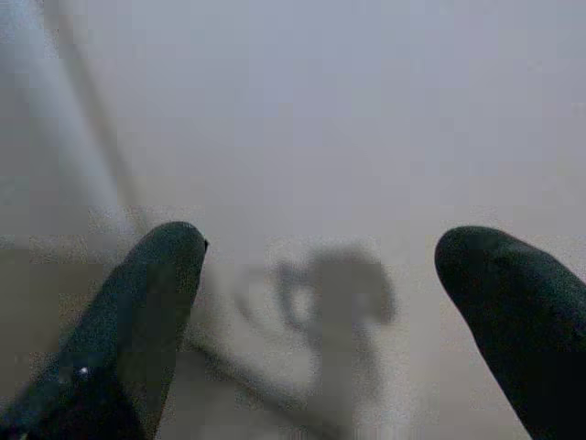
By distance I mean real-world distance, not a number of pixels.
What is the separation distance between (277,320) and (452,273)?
0.322 metres

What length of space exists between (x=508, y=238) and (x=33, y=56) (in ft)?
1.305

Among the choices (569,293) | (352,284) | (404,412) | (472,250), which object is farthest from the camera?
(404,412)

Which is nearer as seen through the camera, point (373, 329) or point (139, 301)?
point (139, 301)

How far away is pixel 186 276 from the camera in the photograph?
0.088m

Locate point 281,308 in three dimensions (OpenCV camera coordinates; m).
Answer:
(-0.012, 0.094, 0.377)

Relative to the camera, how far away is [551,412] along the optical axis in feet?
0.213

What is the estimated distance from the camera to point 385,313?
0.298 m

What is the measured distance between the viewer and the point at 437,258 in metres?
0.101

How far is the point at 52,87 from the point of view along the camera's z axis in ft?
1.131

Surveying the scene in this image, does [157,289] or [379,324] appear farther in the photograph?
[379,324]

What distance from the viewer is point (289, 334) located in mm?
400

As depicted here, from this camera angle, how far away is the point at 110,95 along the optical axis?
0.329m

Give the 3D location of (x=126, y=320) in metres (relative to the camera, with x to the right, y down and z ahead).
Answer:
(-0.027, 0.017, 0.060)

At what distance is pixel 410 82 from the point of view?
0.605ft

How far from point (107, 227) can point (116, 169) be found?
0.103 m

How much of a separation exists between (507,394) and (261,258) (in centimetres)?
27.9

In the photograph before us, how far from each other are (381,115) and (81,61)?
26.9 centimetres

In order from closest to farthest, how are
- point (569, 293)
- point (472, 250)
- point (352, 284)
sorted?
point (569, 293) < point (472, 250) < point (352, 284)

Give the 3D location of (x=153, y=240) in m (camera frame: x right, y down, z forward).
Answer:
(-0.031, 0.006, 0.083)

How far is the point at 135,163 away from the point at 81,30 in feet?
0.407

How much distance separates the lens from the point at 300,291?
13.49 inches

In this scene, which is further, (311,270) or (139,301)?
(311,270)
